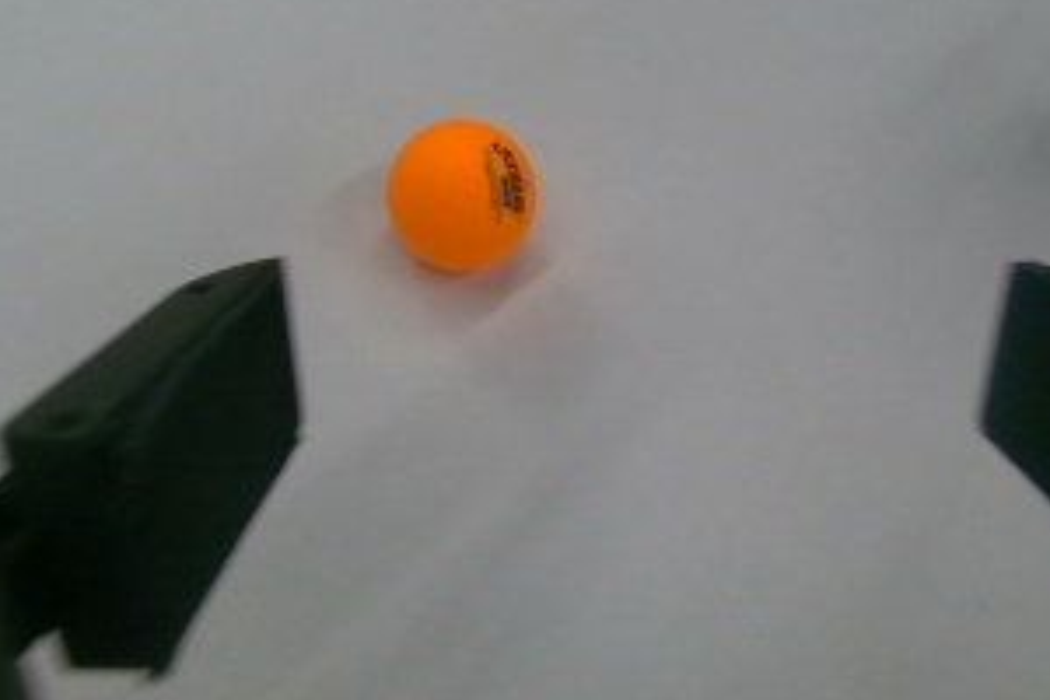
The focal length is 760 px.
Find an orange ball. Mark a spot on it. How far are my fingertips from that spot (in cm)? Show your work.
Where the fingertips would meet: at (625, 334), depth ≈ 11.4 cm
Orange ball: at (460, 187), depth ≈ 18.8 cm
Ahead = object depth - fingertip depth = 18.8 - 11.4 = 7.4 cm
Right of the fingertips ≈ -3.4 cm
Down from the fingertips ≈ -3.1 cm
Total distance = sqrt(ahead^2 + right^2 + down^2) = sqrt(7.4^2 + (-3.4)^2 + (-3.1)^2) = 8.7 cm
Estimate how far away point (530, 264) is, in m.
0.220
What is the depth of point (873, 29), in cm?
31.4
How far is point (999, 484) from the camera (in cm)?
20.6
